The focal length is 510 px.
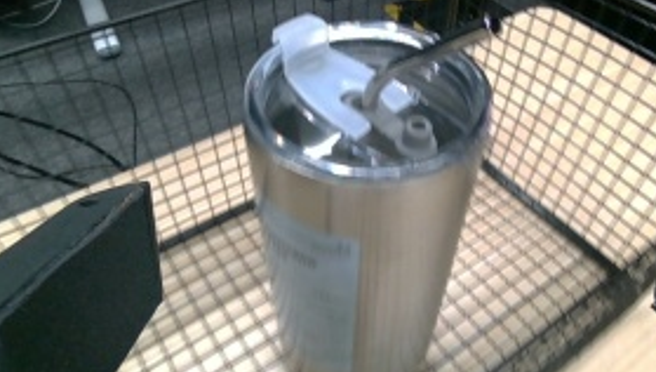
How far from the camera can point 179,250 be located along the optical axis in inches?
14.15

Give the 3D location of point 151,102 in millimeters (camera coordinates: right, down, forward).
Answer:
(-482, -231, 1434)

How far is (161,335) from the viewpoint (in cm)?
32.3

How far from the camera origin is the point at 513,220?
37.9 cm

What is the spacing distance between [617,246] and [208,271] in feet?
0.964

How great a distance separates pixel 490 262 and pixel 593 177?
0.420 feet

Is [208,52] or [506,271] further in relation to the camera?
[208,52]

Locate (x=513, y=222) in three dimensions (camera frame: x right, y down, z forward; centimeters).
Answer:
(14.1, 2.8, 37.7)

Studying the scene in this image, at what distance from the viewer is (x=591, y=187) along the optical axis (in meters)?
0.404

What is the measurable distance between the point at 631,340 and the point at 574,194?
0.401 feet

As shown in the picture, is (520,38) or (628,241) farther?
(520,38)

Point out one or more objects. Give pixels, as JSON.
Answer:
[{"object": "clear lid", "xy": [335, 88]}, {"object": "tumbler", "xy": [363, 246]}, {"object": "bent metal straw", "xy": [429, 57]}]

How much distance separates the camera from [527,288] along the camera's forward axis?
34.2 centimetres

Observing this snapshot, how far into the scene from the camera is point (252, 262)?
357 mm

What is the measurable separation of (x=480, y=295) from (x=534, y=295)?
0.037m

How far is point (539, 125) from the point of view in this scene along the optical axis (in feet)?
1.499

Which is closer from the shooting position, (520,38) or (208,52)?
(520,38)

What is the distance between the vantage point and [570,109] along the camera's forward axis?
0.475 meters
